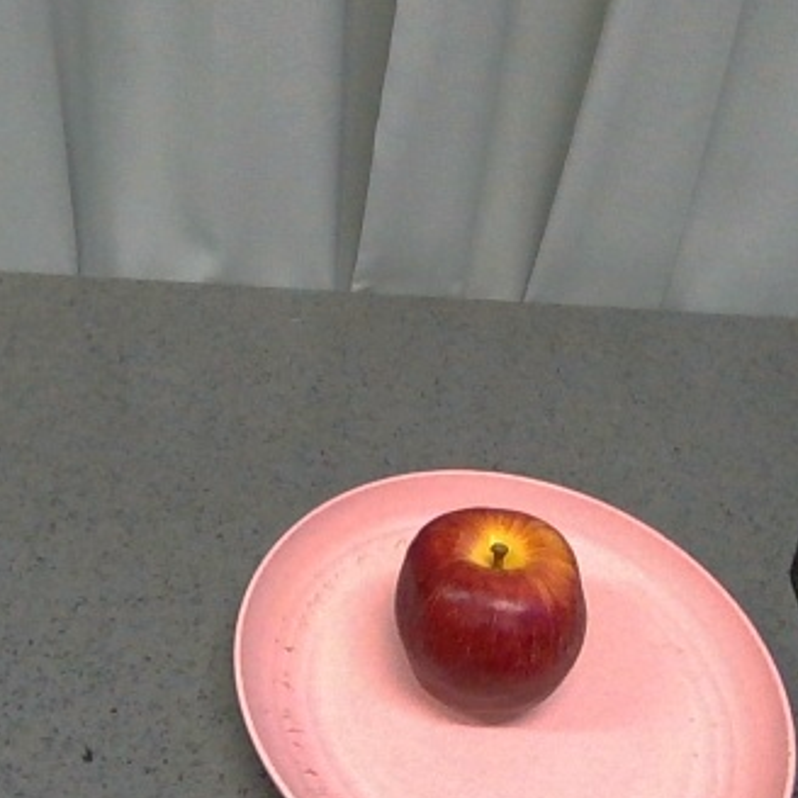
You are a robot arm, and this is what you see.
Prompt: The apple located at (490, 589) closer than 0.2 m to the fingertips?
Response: No.

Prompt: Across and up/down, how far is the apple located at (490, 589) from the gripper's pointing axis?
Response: 0.065 m to the right, then 0.192 m down.

